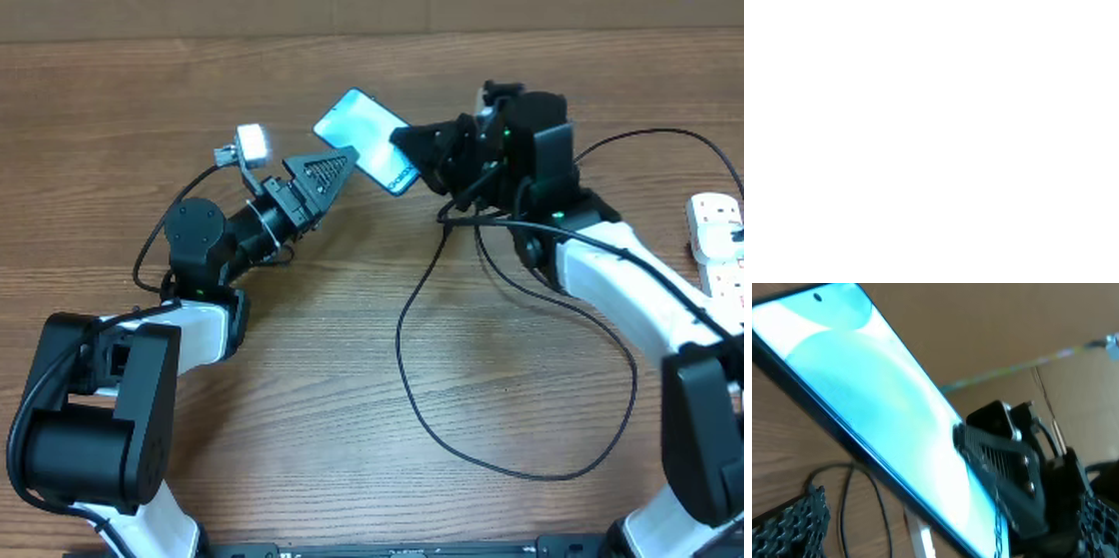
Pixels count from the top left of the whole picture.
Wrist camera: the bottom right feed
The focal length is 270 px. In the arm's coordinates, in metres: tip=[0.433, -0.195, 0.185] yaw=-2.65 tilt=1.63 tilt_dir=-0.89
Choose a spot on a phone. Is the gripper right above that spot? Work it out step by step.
Phone: at (857, 402)
Going straight down, the gripper lands at: (924, 513)
Offset right in the picture ≈ -0.045 m
Offset up in the picture ≈ 0.006 m
Picture right, in the arm's axes = (cos(yaw), sin(yaw)) = (cos(-2.65), sin(-2.65)) = (-0.882, -0.472)
Picture up, in the arm's axes = (-sin(yaw), cos(yaw)) = (0.472, -0.882)
Move = offset right × picture right + offset up × picture up = -0.045 × (-0.882, -0.472) + 0.006 × (0.472, -0.882) = (0.043, 0.016) m
Target = tip + move = (0.433, -0.195) + (0.043, 0.016) = (0.476, -0.179) m
Length of the move = √(0.043² + 0.016²) = 0.046 m
Lined up (within 0.02 m)? 0.046 ≥ 0.02, so no
